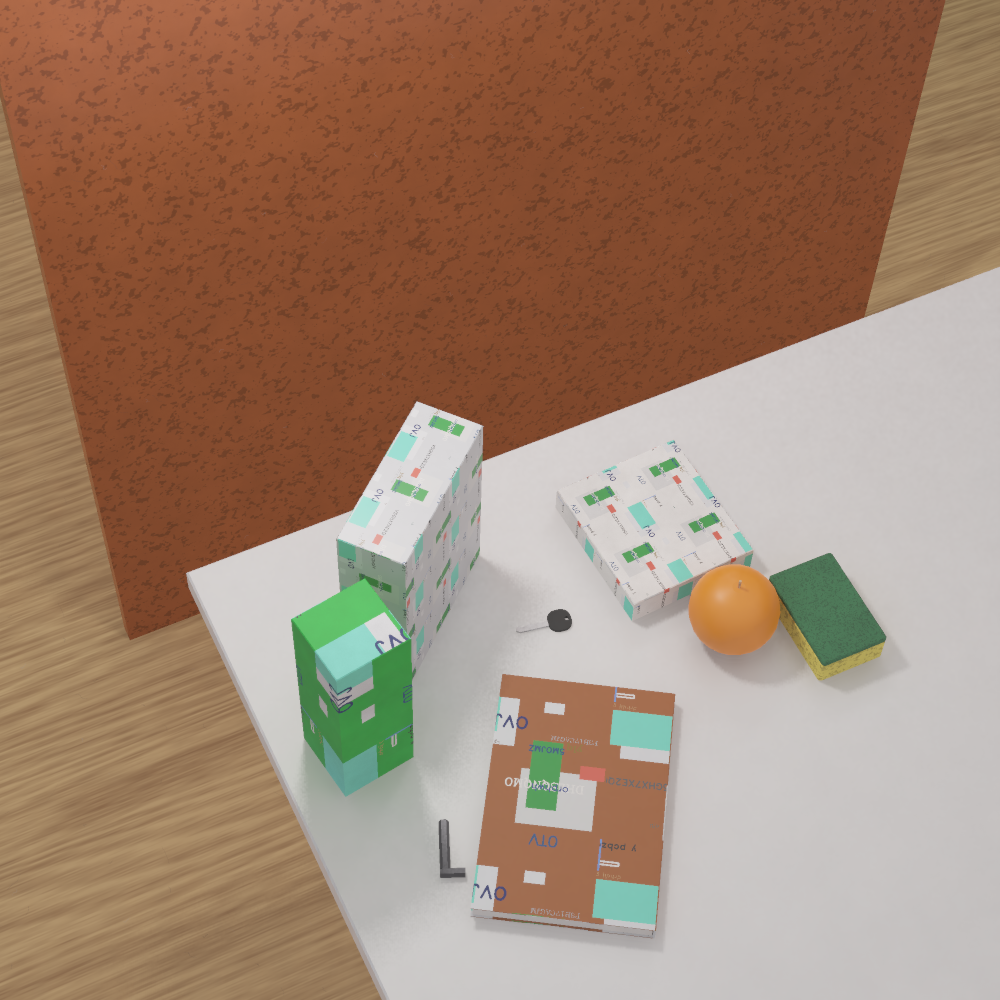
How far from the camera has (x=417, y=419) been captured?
1.817 metres

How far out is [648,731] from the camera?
1.862 meters

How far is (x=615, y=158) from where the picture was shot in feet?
7.678

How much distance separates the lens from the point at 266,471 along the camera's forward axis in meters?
2.501

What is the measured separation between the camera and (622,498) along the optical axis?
1986mm

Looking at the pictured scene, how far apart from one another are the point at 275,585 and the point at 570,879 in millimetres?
398

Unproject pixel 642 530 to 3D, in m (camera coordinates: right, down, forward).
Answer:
(0.131, 0.028, 1.966)

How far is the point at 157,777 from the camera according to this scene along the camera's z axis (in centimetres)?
254.3

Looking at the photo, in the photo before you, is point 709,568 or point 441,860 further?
point 709,568

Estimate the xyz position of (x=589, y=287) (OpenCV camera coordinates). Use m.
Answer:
(0.105, -0.250, 2.507)

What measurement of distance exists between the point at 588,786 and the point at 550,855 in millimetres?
73

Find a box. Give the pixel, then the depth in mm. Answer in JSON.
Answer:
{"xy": [651, 528], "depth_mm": 1968}

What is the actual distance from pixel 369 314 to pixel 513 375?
0.909 feet

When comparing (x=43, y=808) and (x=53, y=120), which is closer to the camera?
(x=53, y=120)

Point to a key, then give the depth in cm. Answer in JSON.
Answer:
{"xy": [552, 622], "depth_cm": 193.9}

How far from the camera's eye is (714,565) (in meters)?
1.946

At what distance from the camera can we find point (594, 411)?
2.723 meters

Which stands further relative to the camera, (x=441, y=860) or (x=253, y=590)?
(x=253, y=590)

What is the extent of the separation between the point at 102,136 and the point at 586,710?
2.270 ft
